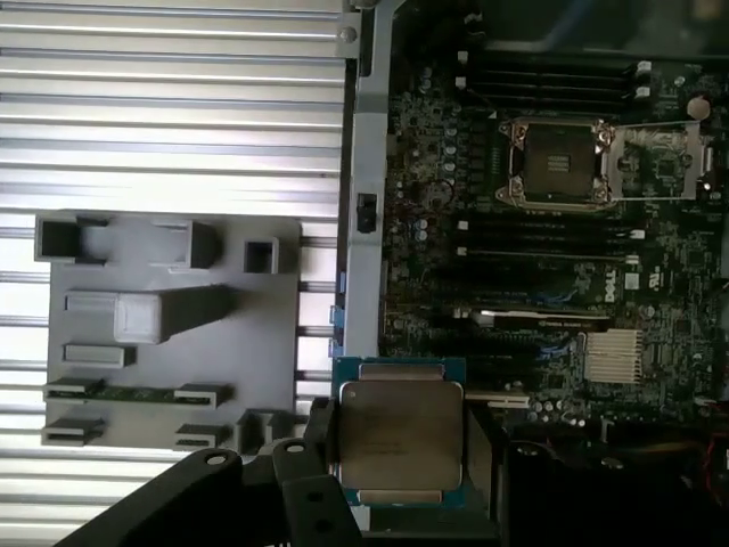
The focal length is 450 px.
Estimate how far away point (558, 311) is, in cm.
30.6
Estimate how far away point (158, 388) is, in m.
0.395
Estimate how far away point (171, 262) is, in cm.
39.1
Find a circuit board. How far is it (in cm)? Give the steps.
Pixel: (555, 199)
Edge pixels: (551, 422), (563, 60)
Size in pixels = sqrt((563 - 551)^2 + (422 - 60)^2) = 362 px
Actual size ≈ 30.4 cm
Distance = focal length * actual size / size in pixels = 450 * 30.4 / 362 = 37.8 cm
